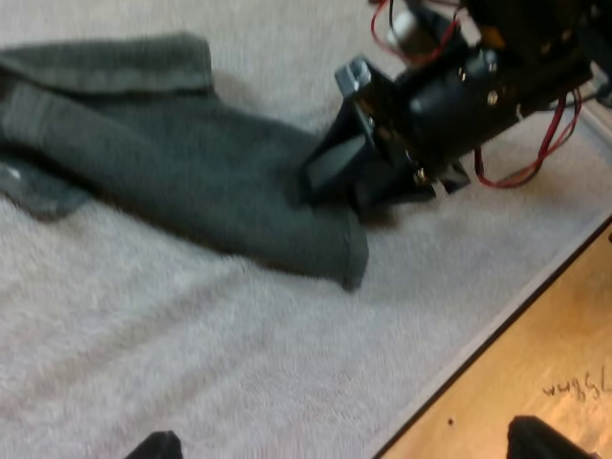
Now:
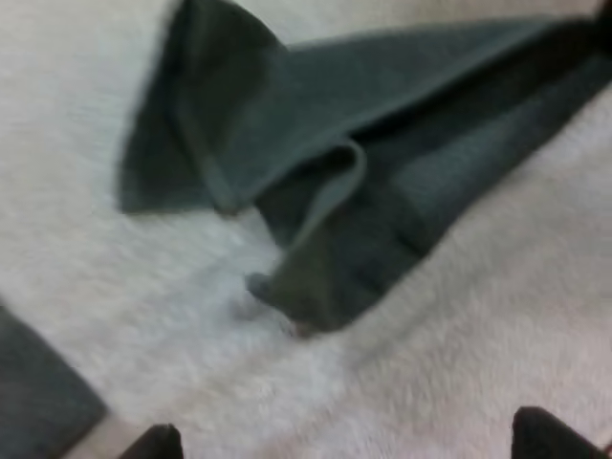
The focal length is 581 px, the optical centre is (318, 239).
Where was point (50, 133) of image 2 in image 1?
out of view
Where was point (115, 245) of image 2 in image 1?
out of view
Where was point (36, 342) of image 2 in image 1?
out of view
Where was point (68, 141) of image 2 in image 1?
out of view
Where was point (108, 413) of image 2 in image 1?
out of view
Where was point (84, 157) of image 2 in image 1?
out of view
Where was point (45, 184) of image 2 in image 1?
out of view
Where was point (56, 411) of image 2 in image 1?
out of view
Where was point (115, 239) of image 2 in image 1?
out of view
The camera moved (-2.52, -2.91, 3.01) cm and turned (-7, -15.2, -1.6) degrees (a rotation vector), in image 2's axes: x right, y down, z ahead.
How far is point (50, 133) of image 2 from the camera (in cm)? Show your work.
In image 1: out of view, so can't triangulate
Estimated depth ≈ 32.5 cm
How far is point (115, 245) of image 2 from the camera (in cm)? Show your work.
In image 1: out of view, so can't triangulate
Estimated depth ≈ 30.6 cm
